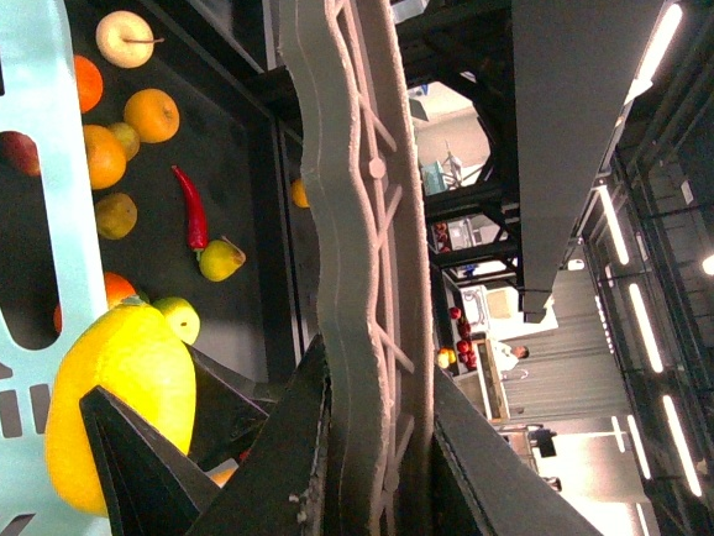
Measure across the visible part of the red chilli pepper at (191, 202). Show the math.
Real size ≈ 13.8 cm
Edge pixels: (185, 172), (201, 249)
Size in the image = sqrt((201 - 185)^2 + (249 - 172)^2) = 79 px
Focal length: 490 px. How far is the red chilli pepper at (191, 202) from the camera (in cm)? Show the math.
Depth = focal length * real size / size in the image = 490 * 13.8 / 79 = 85.6 cm
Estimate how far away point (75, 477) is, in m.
0.164
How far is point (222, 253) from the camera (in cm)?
84.1
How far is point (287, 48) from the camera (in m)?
0.076
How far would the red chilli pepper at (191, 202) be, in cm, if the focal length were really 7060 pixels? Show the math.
Depth = focal length * real size / size in the image = 7060 * 13.8 / 79 = 1233.3 cm
